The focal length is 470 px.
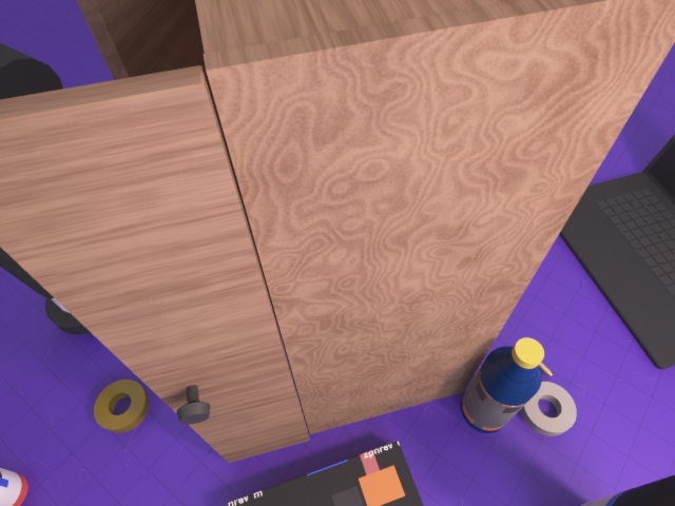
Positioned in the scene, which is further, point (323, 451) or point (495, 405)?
point (323, 451)

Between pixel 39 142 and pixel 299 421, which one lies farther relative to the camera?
pixel 299 421

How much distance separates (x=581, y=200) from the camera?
88.0 centimetres

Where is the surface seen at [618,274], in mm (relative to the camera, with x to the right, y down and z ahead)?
(467, 36, 788)

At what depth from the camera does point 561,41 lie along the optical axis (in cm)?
22.3

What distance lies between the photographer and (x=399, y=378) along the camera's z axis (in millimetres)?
569

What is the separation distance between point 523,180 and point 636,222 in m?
0.680

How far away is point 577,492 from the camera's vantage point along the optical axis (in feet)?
2.026

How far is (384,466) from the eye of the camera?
1.974 ft

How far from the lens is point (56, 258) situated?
0.242 m

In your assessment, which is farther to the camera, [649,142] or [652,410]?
[649,142]

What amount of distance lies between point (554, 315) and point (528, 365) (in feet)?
0.982

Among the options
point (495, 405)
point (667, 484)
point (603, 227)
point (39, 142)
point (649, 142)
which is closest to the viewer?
point (39, 142)

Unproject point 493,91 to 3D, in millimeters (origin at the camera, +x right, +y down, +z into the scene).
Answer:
(78, -81, 237)

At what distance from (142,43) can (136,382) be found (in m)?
0.519

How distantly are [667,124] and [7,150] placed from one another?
1.189 meters

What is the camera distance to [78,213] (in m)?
0.221

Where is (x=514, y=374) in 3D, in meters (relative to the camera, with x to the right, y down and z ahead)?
(0.195, 0.135, 0.525)

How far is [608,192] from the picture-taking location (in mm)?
890

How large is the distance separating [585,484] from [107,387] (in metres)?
0.674

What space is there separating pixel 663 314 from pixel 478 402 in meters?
0.375

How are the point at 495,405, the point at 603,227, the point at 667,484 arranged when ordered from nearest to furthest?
1. the point at 667,484
2. the point at 495,405
3. the point at 603,227

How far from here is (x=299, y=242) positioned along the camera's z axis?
0.298m
